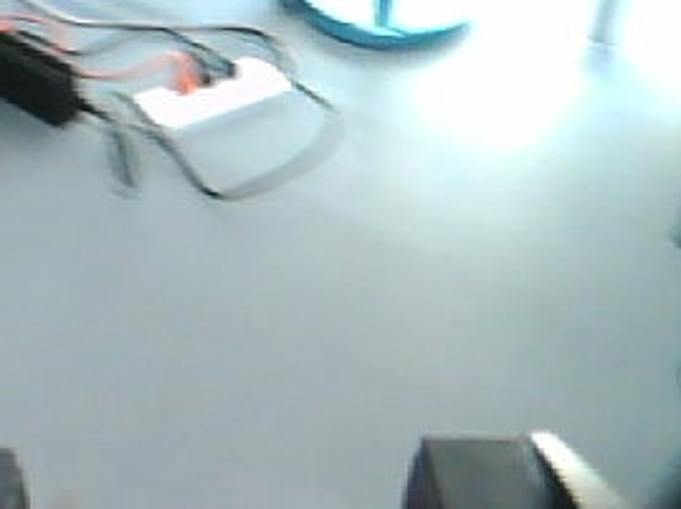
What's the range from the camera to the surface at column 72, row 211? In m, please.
1.77 m.

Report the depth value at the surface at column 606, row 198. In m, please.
1.88 m.

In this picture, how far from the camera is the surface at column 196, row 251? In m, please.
1.73 m.

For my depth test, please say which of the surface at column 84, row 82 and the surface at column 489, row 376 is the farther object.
The surface at column 84, row 82.

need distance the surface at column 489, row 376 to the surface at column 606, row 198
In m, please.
0.43 m.

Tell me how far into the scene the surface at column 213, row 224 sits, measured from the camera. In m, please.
1.76 m.

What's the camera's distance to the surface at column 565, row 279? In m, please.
1.72 m.

